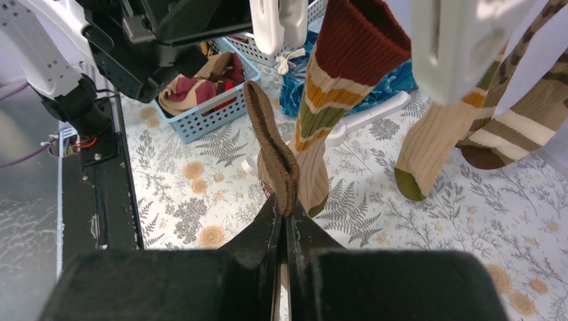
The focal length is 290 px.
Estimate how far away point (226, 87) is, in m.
0.59
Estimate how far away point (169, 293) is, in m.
0.03
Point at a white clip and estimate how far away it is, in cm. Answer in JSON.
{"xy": [278, 23], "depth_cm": 10.9}
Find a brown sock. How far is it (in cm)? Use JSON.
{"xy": [282, 170], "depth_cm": 10.9}
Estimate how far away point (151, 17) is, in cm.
13.6
